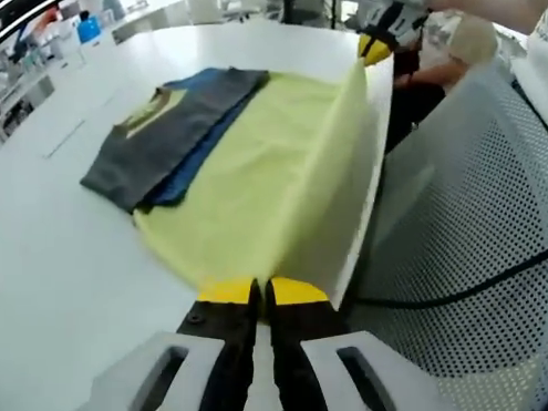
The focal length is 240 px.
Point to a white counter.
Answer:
(29,239)

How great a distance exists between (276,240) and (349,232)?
91 mm

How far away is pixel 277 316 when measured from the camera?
85 millimetres

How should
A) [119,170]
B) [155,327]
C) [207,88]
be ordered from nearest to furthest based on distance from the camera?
[155,327], [119,170], [207,88]

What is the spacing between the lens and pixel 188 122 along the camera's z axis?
12.25 inches

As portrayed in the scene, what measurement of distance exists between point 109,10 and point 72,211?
3.617 metres

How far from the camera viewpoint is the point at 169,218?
0.232m

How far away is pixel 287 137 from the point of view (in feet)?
0.936

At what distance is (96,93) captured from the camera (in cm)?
44.4

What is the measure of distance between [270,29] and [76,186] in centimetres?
65.8

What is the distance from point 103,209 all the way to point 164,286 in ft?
0.469

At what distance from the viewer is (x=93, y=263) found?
0.672 feet

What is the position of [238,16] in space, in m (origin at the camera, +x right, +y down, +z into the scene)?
(-0.450, -2.558, 2.405)

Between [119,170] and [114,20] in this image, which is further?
[114,20]

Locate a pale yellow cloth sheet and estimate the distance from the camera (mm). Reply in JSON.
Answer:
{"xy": [261, 178], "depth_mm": 254}

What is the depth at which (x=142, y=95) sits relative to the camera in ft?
1.284

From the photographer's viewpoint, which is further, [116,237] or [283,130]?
[283,130]

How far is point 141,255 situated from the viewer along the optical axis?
0.695 feet

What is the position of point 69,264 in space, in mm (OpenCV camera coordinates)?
(-250, 83, 202)
